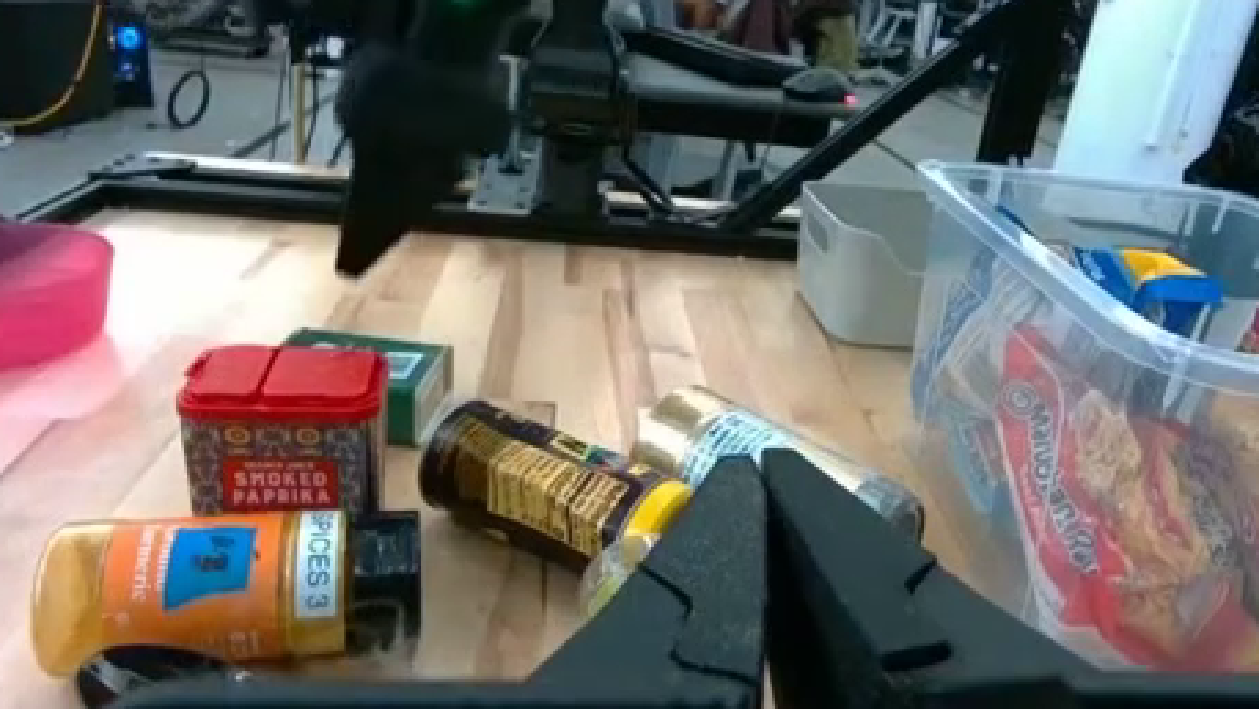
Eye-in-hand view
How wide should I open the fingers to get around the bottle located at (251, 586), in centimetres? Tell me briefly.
4.4 cm
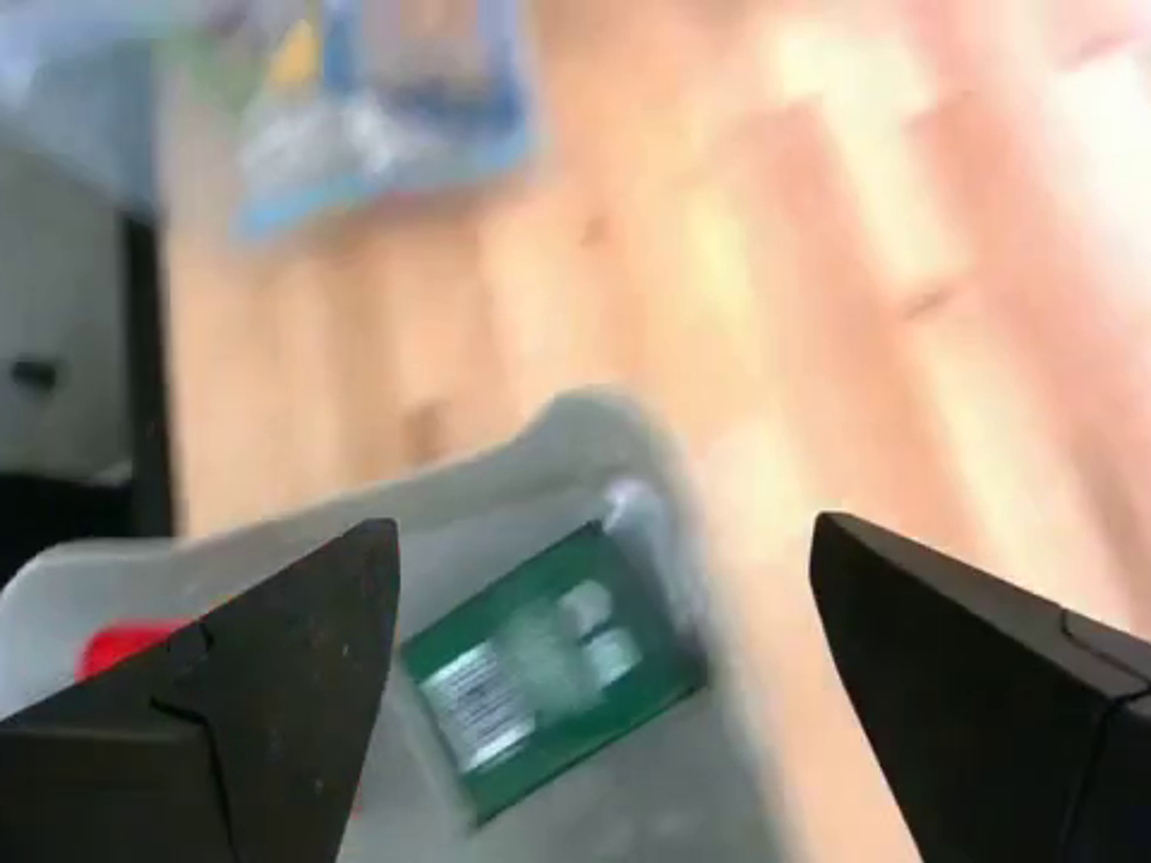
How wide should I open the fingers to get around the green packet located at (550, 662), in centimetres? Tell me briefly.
7.6 cm
